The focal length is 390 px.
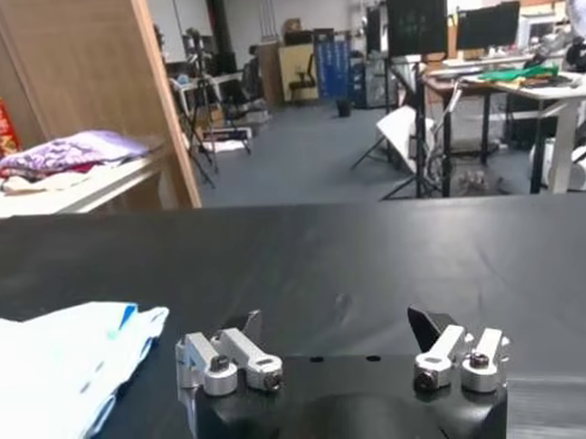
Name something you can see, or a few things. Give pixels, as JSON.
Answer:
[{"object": "clothes", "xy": [35, 363]}]

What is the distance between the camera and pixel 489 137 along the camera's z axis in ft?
11.339

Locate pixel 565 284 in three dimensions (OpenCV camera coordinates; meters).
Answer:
(0.261, 0.062, 0.358)

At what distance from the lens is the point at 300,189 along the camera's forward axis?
3.074 meters

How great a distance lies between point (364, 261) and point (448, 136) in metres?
1.818

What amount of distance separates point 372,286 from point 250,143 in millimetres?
4446

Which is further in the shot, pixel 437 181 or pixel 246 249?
pixel 437 181

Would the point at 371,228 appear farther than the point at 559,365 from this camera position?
Yes

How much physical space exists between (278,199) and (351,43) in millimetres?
4335

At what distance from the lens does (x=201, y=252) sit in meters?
0.538

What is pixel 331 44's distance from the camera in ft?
20.461

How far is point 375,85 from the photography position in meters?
5.705

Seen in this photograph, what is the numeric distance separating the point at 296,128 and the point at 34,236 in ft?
15.379

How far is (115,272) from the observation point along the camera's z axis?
520mm

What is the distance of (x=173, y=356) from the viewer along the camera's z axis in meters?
0.357

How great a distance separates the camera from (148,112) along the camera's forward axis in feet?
4.544

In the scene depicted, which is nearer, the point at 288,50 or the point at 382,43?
the point at 382,43

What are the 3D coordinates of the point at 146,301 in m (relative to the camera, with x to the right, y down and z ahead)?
(-0.162, 0.091, 0.446)
